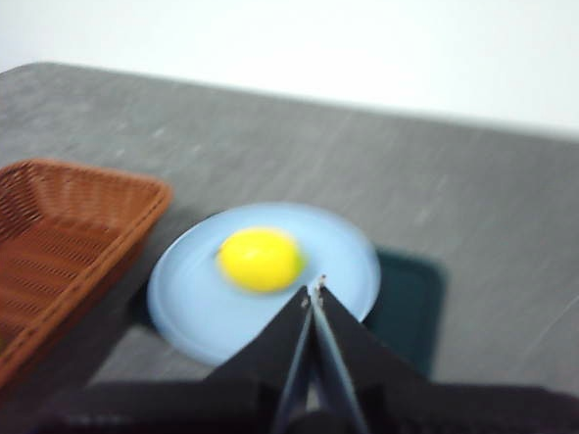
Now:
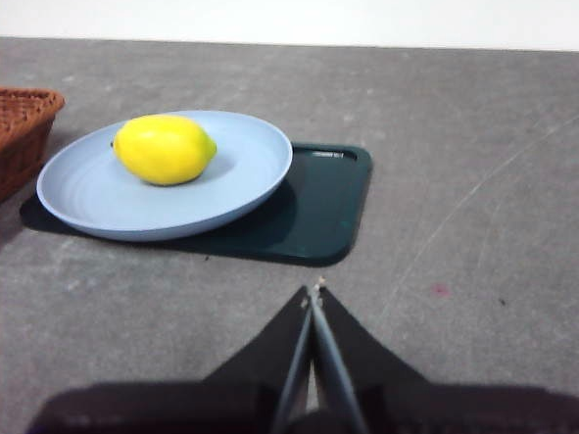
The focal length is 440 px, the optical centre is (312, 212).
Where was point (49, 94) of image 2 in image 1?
[158, 188]
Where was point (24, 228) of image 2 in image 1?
[132, 326]
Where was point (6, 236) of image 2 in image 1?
[117, 333]
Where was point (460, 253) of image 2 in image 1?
hidden
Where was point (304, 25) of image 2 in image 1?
[380, 90]
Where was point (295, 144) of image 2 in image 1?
[374, 248]
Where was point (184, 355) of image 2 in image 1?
out of view
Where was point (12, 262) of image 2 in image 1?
[126, 363]
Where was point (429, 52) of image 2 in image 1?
[504, 130]
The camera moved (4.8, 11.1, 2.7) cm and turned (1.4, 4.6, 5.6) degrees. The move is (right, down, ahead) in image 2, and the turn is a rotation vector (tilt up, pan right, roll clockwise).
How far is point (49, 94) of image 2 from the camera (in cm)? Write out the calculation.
In image 1: (158, 188)
Lens distortion: small
Corrected for the turn = (158, 188) rotated by (-1.4, -4.6, -5.6) degrees = (116, 216)
Parallax in y = 216 - 94 = 122 px
Pixels from centre = 216 - 212 = 4 px
Depth = (focal length * move down - pixels from centre * move ahead) / parallax = (440 * 11.1 - 4 * 2.7) / 122 = (4884 - 10.8) / 122 = 4873.2 / 122 = 39.9 cm
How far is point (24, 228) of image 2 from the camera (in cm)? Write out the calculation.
In image 1: (132, 326)
Lens distortion: small
Corrected for the turn = (132, 326) rotated by (-1.4, -4.6, -5.6) degrees = (101, 362)
Parallax in y = 362 - 228 = 134 px
Pixels from centre = 362 - 212 = 150 px
Depth = (focal length * move down - pixels from centre * move ahead) / parallax = (440 * 11.1 - 150 * 2.7) / 134 = (4884 - 405) / 134 = 4479 / 134 = 33.4 cm
